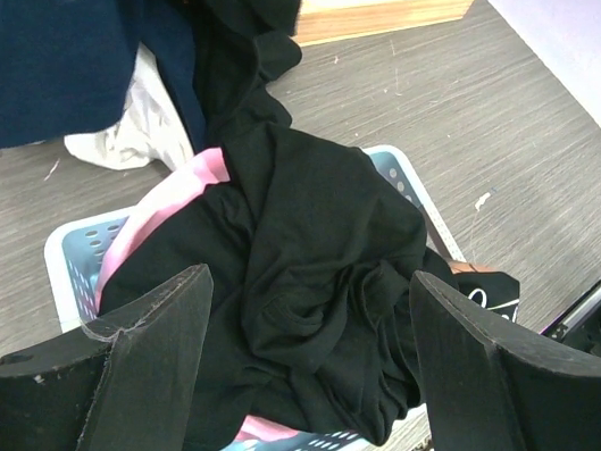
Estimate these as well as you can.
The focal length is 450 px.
Input: Is the point at x=270, y=259 at less than 600 millimeters from the camera? Return JSON.
Output: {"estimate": true}
Input: What's the distance from my viewpoint to the point at x=425, y=437? [mm] Return JSON.
Output: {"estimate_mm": 383}
Input: Which of the two, the point at x=462, y=259 or the point at x=554, y=94, is further from the camera? Return JSON.
Output: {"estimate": "point at x=554, y=94"}
Input: What's the depth to the point at x=493, y=358? [mm] Return JSON.
Output: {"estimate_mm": 80}
Input: How far is the point at x=564, y=2 from where the picture was taken? [mm] Return JSON.
Output: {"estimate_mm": 657}
Input: Estimate depth: the point at x=255, y=382. [mm] Return JSON.
Output: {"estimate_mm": 269}
